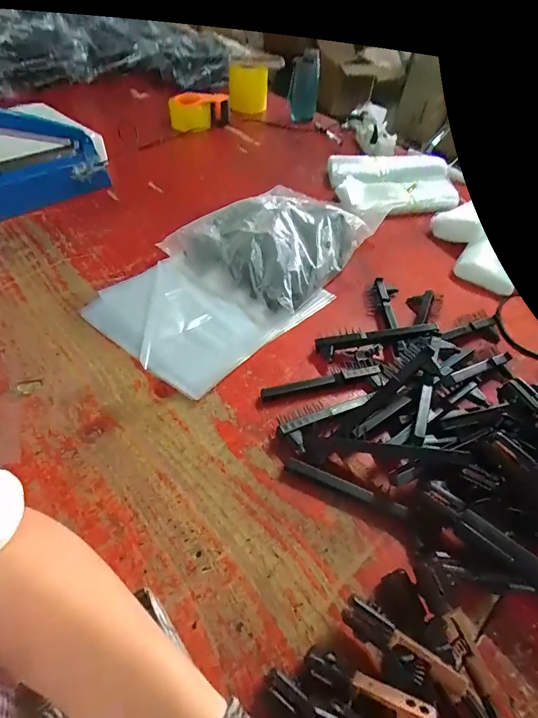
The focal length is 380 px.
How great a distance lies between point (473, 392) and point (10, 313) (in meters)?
0.69

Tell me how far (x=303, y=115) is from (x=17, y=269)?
3.358 ft

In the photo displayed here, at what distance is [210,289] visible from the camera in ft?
2.16

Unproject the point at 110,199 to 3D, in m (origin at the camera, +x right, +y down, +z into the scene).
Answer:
(-0.361, -0.363, 0.874)

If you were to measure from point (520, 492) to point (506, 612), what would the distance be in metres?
0.12

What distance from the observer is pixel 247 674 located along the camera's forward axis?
13.50 inches

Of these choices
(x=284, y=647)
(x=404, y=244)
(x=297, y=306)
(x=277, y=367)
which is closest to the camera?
(x=284, y=647)

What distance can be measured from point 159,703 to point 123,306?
1.681 ft

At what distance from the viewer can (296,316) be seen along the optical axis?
64.0cm

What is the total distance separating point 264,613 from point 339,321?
0.43 m

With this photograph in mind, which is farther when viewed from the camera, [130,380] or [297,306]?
[297,306]

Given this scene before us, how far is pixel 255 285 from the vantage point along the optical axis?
2.132 ft

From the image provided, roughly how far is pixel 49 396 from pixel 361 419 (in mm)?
412

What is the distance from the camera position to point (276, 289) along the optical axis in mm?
613

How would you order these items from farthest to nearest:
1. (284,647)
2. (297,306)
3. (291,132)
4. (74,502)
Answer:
1. (291,132)
2. (297,306)
3. (74,502)
4. (284,647)

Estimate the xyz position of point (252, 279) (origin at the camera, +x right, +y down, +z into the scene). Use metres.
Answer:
(-0.028, -0.135, 0.650)

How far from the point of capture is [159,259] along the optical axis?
72.1 cm

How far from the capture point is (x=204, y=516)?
42.6 centimetres

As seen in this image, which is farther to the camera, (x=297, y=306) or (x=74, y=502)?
(x=297, y=306)

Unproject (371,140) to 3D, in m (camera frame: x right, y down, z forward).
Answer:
(0.291, -0.619, 1.088)

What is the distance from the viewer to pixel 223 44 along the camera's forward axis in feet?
4.81

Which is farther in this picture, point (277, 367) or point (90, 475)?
point (277, 367)

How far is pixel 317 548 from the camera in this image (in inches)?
16.28
